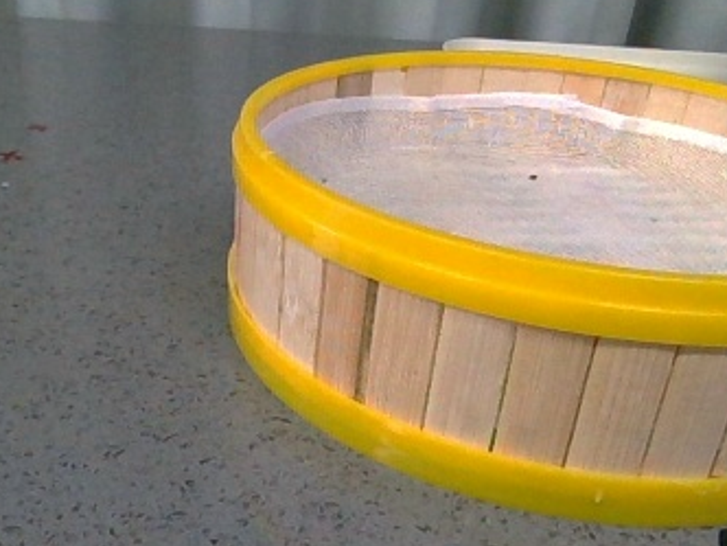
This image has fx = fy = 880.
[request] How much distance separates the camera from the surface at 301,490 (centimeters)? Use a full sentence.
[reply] In camera coordinates, the surface at 301,490 has a depth of 22cm.
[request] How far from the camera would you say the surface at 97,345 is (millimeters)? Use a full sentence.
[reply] From where the picture was taken, the surface at 97,345 is about 272mm away.
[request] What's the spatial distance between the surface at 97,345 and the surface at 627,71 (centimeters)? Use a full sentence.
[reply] The segment joining the surface at 97,345 and the surface at 627,71 has a length of 25cm.
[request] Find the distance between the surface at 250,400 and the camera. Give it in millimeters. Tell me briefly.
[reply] The surface at 250,400 appears at a camera distance of 254mm.
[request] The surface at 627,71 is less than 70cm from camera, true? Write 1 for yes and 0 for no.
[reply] 1
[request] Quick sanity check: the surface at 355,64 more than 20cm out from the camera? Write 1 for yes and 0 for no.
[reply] 1
